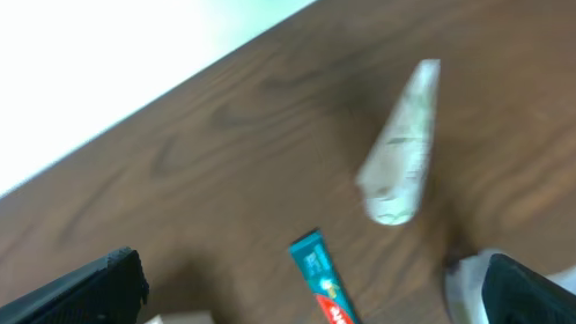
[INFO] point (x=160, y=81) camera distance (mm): 453
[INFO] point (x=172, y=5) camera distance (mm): 370
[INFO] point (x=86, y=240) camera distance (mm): 446
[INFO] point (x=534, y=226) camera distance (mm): 339
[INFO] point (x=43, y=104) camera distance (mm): 397
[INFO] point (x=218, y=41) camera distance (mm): 446
